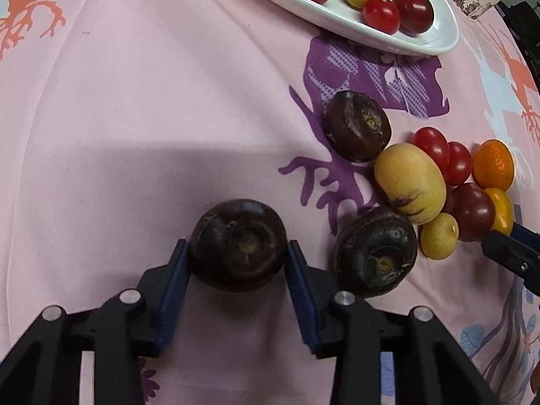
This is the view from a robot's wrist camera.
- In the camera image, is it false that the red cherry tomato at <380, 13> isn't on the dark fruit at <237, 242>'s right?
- Yes
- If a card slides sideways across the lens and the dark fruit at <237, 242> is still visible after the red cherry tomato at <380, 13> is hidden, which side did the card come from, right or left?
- Right
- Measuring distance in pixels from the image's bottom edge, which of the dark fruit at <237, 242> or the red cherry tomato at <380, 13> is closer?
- The dark fruit
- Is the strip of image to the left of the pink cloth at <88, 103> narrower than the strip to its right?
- Yes
